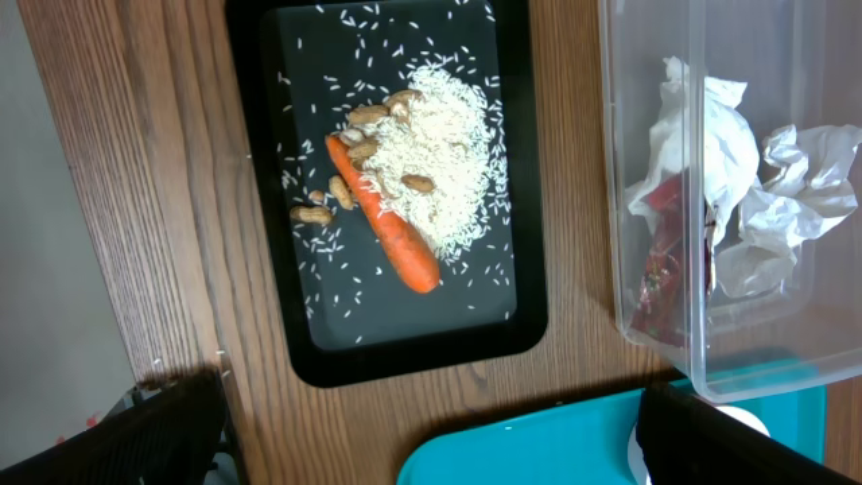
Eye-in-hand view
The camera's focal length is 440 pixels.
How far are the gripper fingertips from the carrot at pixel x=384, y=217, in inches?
8.5

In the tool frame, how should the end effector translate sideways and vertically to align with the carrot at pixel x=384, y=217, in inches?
1.3 left, then 1.8 down

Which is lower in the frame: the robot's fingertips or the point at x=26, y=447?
the point at x=26, y=447

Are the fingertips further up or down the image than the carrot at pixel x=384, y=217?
down

